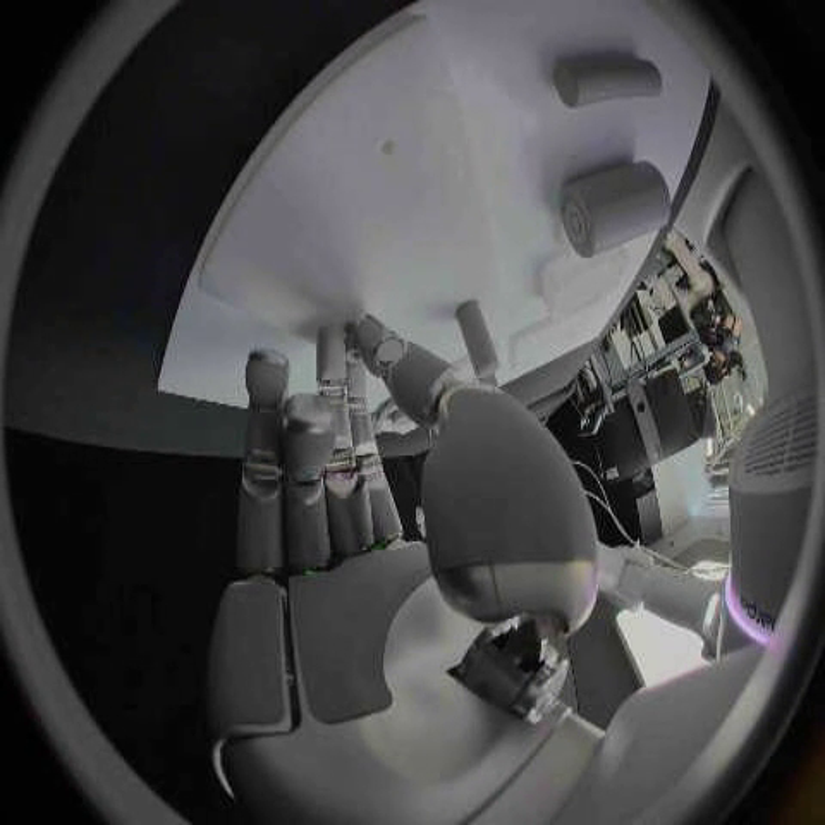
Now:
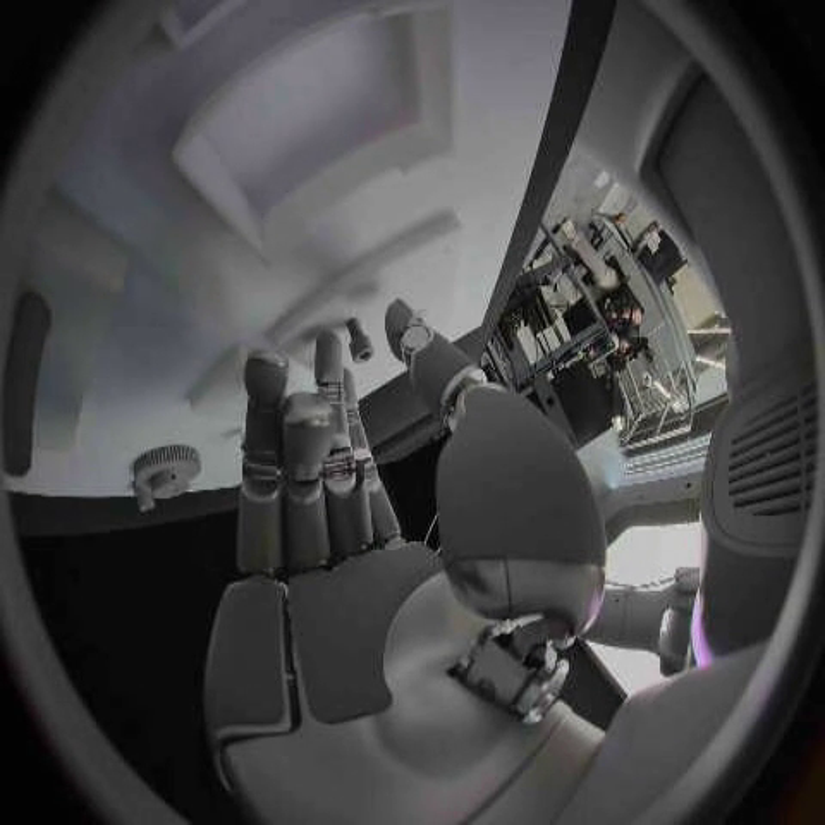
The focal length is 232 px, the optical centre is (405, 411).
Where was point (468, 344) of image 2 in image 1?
[584, 349]
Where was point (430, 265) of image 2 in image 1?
[585, 312]
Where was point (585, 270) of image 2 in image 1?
[681, 272]
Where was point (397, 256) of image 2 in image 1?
[575, 310]
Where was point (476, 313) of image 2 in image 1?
[596, 331]
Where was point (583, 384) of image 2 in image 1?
[674, 395]
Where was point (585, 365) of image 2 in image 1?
[677, 375]
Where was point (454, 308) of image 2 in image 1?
[586, 329]
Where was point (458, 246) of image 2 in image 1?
[598, 304]
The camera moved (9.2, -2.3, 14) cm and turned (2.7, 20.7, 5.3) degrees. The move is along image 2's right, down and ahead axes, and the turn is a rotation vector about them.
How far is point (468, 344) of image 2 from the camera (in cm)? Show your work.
Same point in image 1: (584, 349)
Lens distortion: too large to triangulate
Depth by eye ≈ 31.0 cm
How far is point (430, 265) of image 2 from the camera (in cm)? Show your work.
Same point in image 1: (585, 312)
Lens distortion: too large to triangulate
Depth by eye ≈ 12.6 cm
